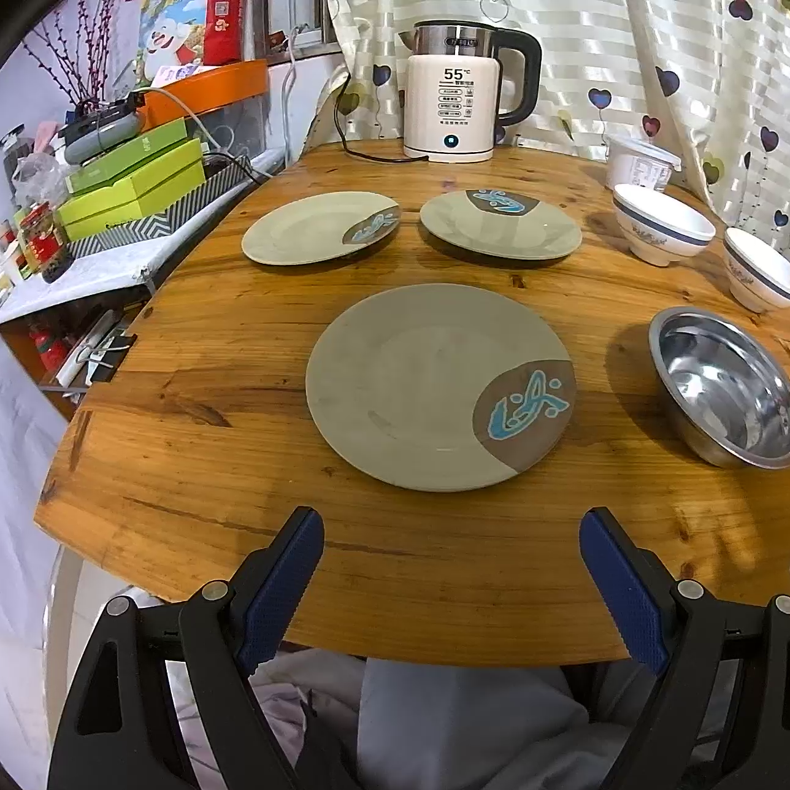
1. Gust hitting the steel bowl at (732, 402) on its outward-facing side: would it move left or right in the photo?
Left.
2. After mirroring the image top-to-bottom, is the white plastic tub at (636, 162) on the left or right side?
Right.
